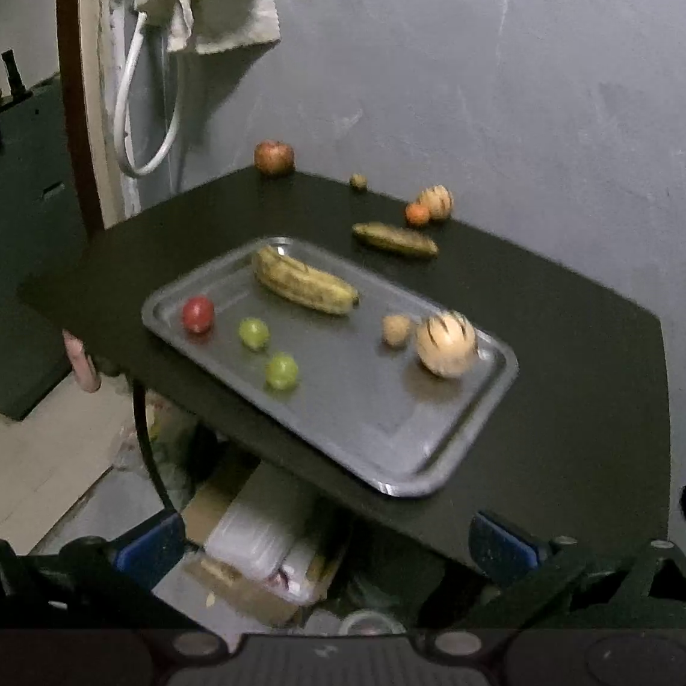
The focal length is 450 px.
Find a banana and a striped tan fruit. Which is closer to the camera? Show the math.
Banana: pixel (305, 281), depth ~ 40.3 cm
Striped tan fruit: pixel (446, 344), depth ~ 34.0 cm
Compare the depths: 34.0 < 40.3
Closer: striped tan fruit
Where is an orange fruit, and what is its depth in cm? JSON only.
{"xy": [417, 213], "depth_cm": 54.6}
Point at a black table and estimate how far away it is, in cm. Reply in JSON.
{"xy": [594, 380], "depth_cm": 40.0}
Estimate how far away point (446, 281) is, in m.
0.49
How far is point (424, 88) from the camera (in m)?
0.49
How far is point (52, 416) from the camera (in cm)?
118.6
